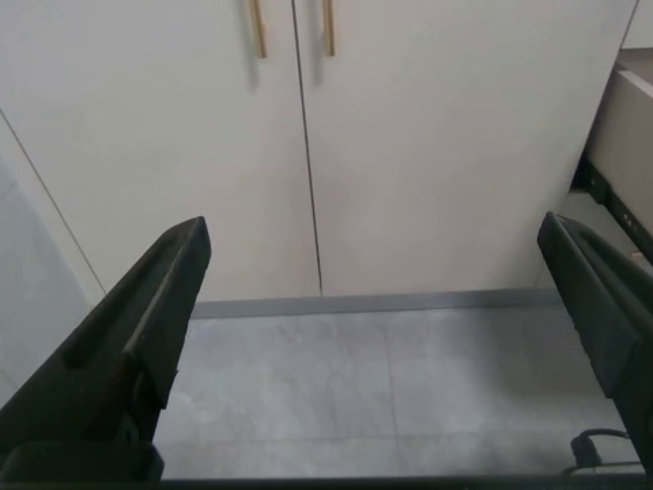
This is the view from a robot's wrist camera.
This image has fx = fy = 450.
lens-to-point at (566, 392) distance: 78 centimeters
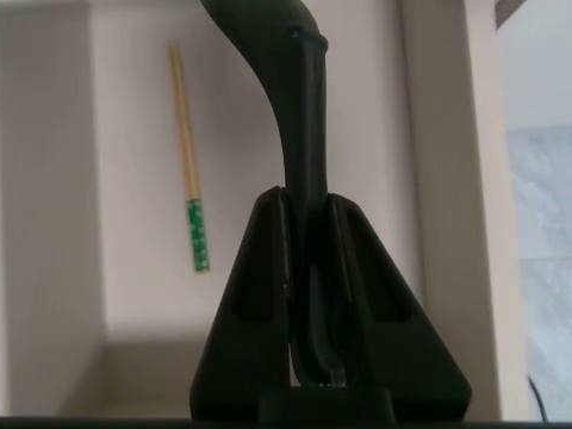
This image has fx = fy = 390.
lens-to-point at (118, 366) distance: 39 centimeters
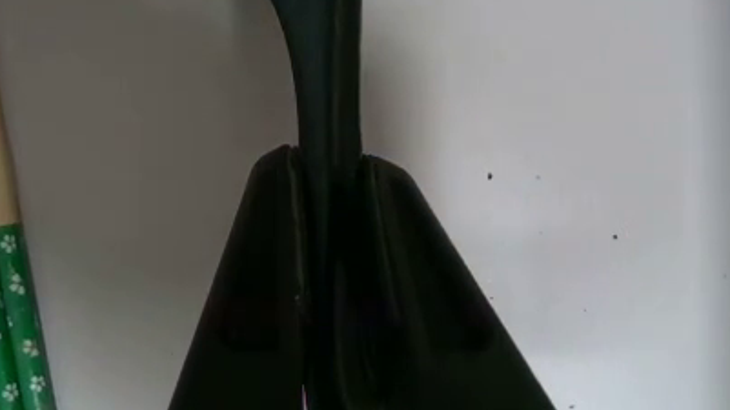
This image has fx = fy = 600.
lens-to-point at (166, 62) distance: 16 centimeters
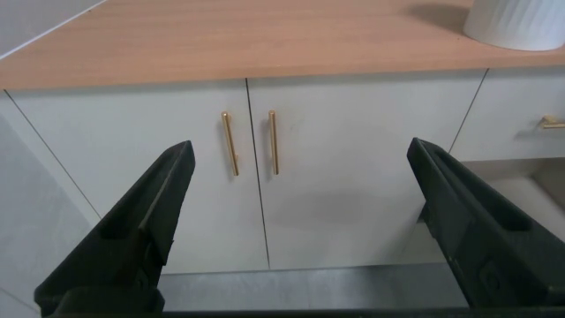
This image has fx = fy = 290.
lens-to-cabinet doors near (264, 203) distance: 67 centimeters
